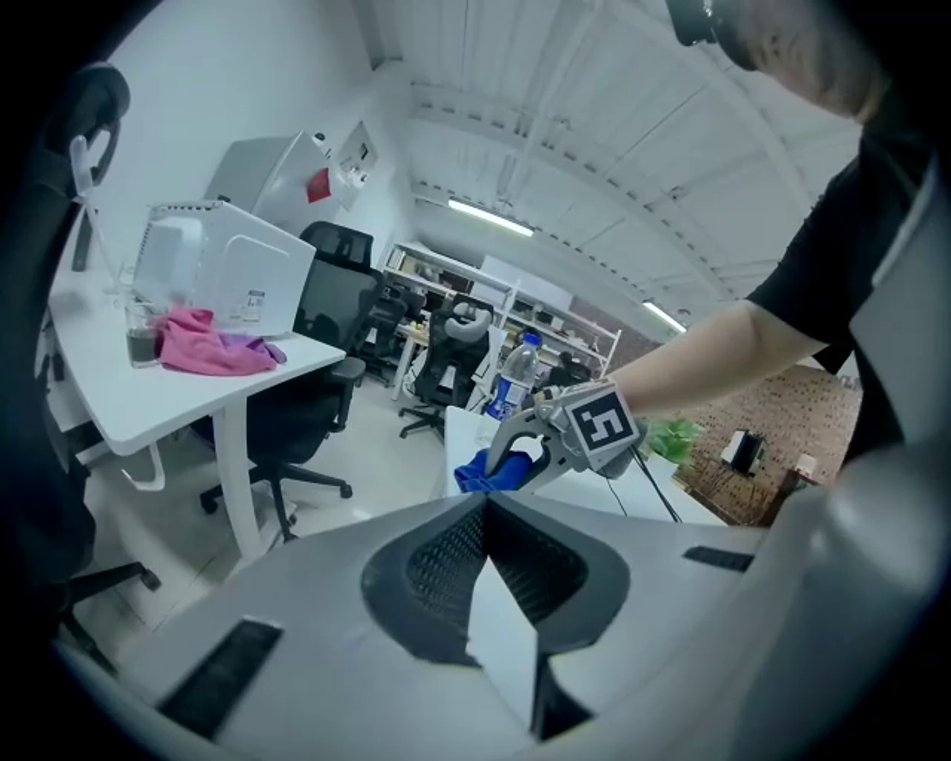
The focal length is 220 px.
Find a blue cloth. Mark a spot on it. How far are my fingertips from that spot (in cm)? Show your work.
Where the fingertips would meet: at (495, 477), depth ≈ 11.0 cm
Blue cloth: at (510, 476), depth ≈ 27.1 cm
Forward = object depth - fingertip depth = 27.1 - 11.0 = 16.1 cm
Right of the fingertips ≈ 3.1 cm
Down from the fingertips ≈ 7.7 cm
Total distance = sqrt(forward^2 + right^2 + down^2) = sqrt(16.1^2 + 3.1^2 + 7.7^2) = 18.1 cm
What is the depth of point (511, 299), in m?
3.23
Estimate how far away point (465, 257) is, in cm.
428.7
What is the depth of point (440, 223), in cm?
360.0
